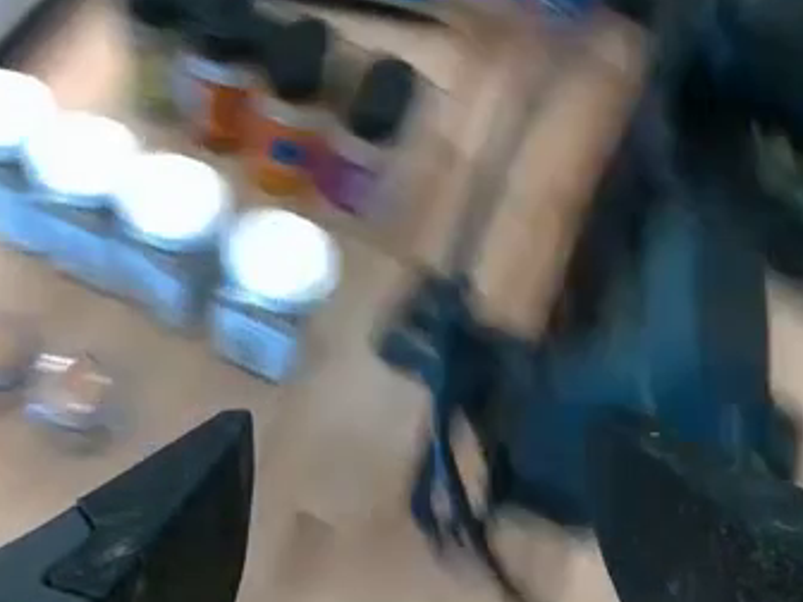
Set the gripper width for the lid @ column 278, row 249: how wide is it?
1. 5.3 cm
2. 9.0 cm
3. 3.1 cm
1. 5.3 cm
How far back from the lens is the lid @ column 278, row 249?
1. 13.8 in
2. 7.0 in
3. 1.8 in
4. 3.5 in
1. 13.8 in
